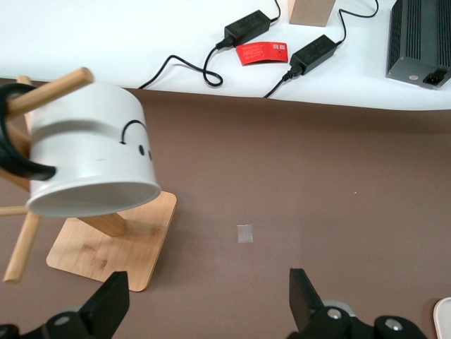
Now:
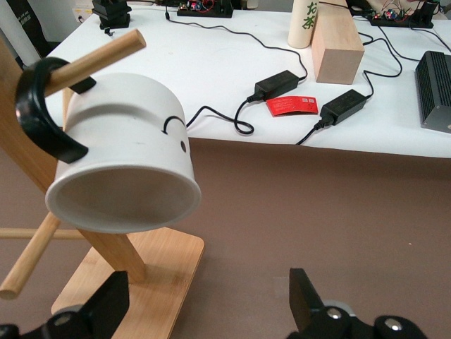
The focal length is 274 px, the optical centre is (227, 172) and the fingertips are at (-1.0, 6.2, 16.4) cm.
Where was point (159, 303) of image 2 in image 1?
[140, 251]
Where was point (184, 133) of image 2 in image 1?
[142, 135]
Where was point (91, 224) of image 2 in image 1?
[70, 212]
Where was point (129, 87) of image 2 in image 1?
[85, 99]
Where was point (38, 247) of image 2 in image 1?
[28, 239]
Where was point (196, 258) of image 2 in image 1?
[169, 212]
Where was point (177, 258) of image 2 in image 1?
[153, 213]
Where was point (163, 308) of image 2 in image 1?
[144, 255]
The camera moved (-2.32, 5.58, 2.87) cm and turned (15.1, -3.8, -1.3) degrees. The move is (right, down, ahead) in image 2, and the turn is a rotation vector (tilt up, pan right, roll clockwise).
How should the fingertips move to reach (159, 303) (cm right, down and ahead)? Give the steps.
In image 1: (140, 251)
Lens distortion: small
Without the rotation = (140, 251) rotated by (-15.1, 3.8, 1.3) degrees = (148, 333)
Disparity in y = 333 - 303 = 30 px
Pixels from centre = 333 - 172 = 161 px
Depth = (focal length × move down - pixels from centre × move ahead) / disparity = (274 × 5.58 - 161 × 2.87) / 30 = (1528.92 - 462.07) / 30 = 1066.85 / 30 = 35.6 cm
Right of the camera ≈ -9.0 cm
Down from the camera ≈ 17.2 cm
From the fingertips = (right, down, depth) - fingertips = (-9.0, 17.2, 35.6) - (-1.0, 6.2, 16.4) = (-8.0, 11.0, 19.2) cm
Is that point where the fingertips would close? no
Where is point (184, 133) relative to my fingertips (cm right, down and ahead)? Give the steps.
In image 1: (142, 135)
Lens distortion: small
Without the rotation = (142, 135) rotated by (-15.1, 3.8, 1.3) degrees = (162, 206)
Disparity in y = 206 - 133 = 73 px
Pixels from centre = 206 - 172 = 34 px
Depth = (focal length × move down - pixels from centre × move ahead) / disparity = (274 × 5.58 - 34 × 2.87) / 73 = (1528.92 - 97.58) / 73 = 1431.34 / 73 = 19.6 cm
Right of the camera = (x - centre x) × depth / focal length = (184 - 227) × 19.6 / 274 = -3.1 cm
Down from the camera = (y - centre y) × depth / focal length = (133 - 172) × 19.6 / 274 = -2.8 cm
From the fingertips = (right, down, depth) - fingertips = (-3.1, -2.8, 19.6) - (-1.0, 6.2, 16.4) = (-2.1, -9.0, 3.2) cm
Is that point where the fingertips would close? no
